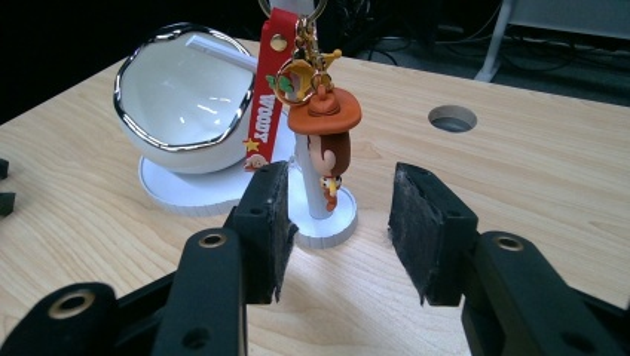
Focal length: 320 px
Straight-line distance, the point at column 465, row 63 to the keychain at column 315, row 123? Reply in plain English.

Straight-line distance, the point at column 465, row 63 to the keychain at column 315, row 123: 175.3 cm.

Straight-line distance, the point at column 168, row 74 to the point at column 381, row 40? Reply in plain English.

Straight-line distance, the point at column 168, row 74 to the point at column 381, row 40: 180.1 cm.

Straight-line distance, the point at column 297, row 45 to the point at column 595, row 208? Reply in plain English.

Straight-line distance, the point at column 297, row 45 to the point at column 595, row 208: 26.8 cm.

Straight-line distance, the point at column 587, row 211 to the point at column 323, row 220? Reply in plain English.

Straight-line distance, the point at column 587, row 211 to the point at column 323, row 220: 20.9 cm.

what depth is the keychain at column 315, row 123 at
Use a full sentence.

The image puts the keychain at column 315, row 123 at a depth of 15.4 cm.

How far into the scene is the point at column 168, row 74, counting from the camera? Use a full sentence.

The distance from the camera to the point at column 168, row 74 is 31.1 cm.

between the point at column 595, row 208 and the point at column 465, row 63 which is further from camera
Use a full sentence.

Between the point at column 595, row 208 and the point at column 465, row 63, the greater distance from the camera belongs to the point at column 465, row 63.

